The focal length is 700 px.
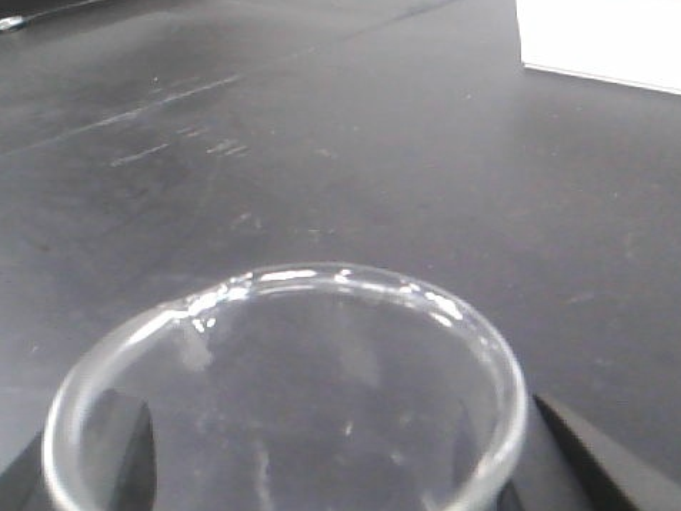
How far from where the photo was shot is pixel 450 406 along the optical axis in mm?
117

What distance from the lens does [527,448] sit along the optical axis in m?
0.09

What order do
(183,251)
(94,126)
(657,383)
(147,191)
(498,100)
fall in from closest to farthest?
(657,383) < (183,251) < (147,191) < (498,100) < (94,126)

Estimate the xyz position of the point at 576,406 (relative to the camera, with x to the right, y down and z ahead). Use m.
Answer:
(0.062, 0.040, 0.190)

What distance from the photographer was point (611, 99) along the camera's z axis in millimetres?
366

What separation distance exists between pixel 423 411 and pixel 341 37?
0.46 m

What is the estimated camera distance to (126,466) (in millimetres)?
95

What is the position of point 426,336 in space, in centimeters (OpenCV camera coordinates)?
(1.5, 1.4, 12.2)

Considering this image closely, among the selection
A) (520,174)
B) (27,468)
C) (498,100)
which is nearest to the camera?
(27,468)

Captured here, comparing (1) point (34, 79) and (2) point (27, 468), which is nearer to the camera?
(2) point (27, 468)

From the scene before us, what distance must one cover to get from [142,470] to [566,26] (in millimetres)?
339

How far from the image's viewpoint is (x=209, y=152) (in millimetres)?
372

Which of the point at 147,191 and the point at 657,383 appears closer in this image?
the point at 657,383

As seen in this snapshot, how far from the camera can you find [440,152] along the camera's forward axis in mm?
342

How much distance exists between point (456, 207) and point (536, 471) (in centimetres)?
21.0

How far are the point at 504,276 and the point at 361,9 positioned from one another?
0.43 m

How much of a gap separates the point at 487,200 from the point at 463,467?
0.648 feet

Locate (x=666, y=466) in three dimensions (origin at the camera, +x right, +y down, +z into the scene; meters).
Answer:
(0.076, 0.049, 0.170)

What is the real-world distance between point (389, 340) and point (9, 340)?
6.71 inches

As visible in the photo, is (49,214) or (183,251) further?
(49,214)

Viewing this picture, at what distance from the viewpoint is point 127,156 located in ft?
1.24

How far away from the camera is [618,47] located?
1.169ft

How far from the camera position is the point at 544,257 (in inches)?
10.01
